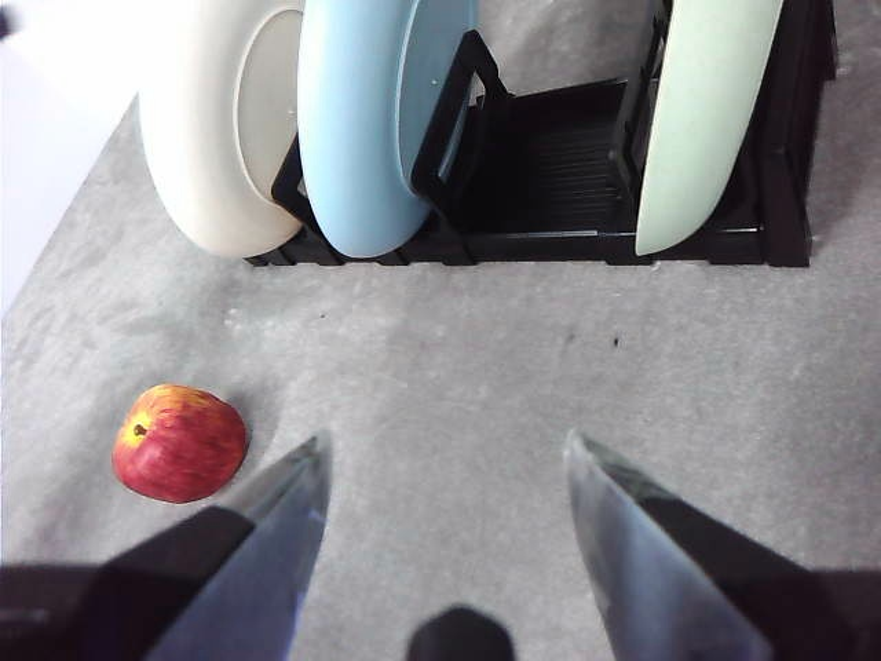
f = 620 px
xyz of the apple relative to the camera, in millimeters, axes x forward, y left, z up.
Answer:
(369, 162, -67)
